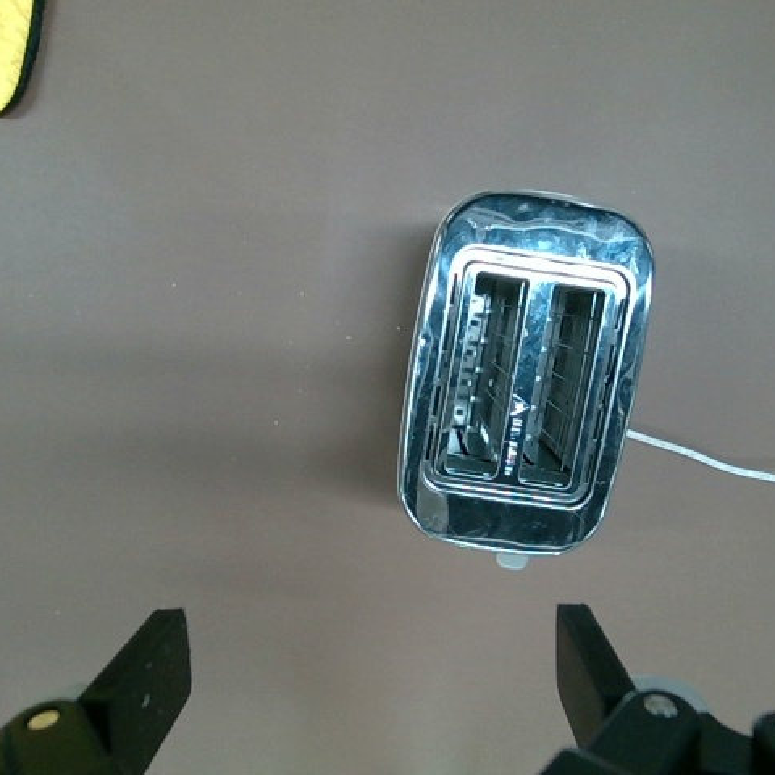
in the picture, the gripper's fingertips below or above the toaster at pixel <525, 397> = below
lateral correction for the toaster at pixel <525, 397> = right
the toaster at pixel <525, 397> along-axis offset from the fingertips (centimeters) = 26.8
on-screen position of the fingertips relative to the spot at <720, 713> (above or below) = above
